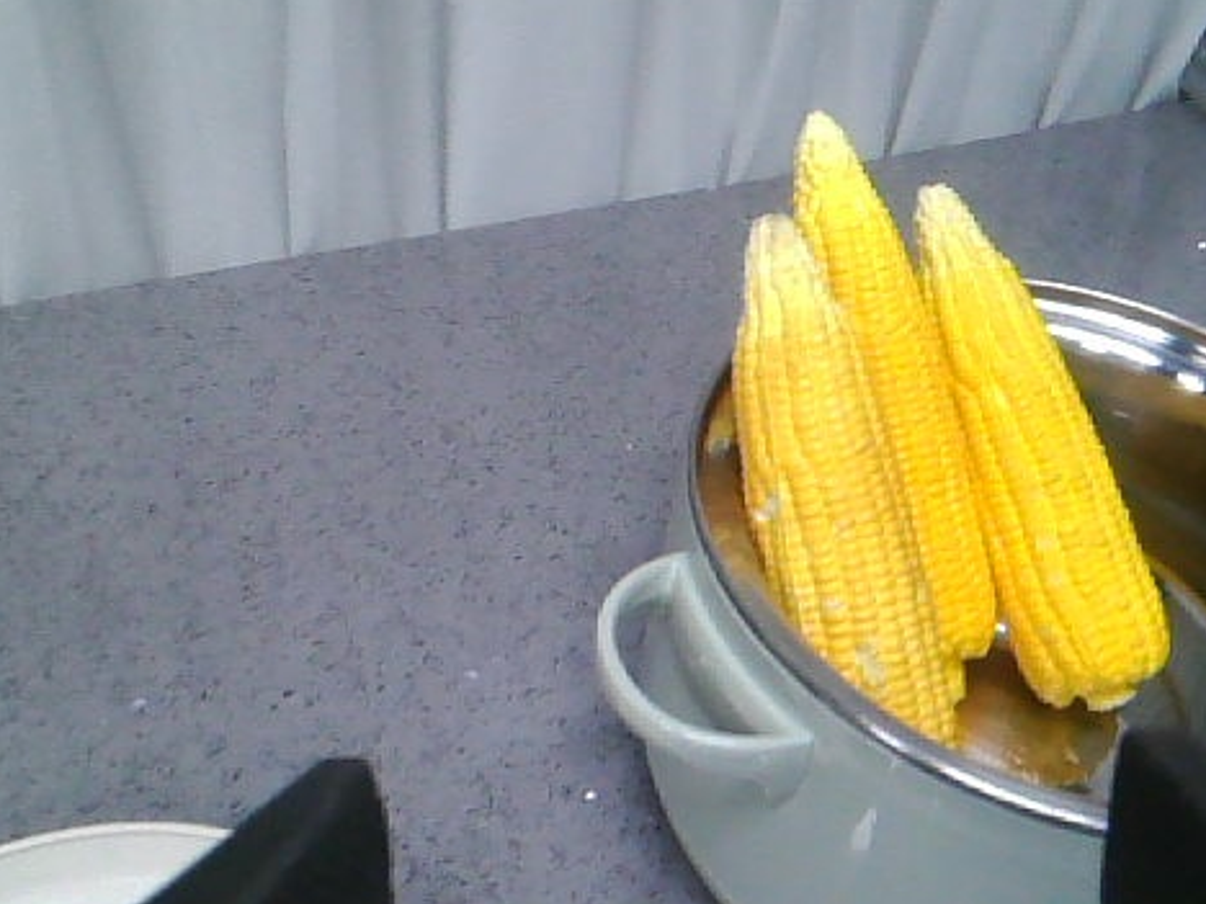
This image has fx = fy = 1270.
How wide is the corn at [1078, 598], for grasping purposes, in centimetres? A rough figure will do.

4 centimetres

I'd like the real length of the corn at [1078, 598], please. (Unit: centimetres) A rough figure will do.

18 centimetres

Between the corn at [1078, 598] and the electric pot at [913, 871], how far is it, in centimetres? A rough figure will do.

12 centimetres

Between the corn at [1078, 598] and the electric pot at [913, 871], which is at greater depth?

the corn

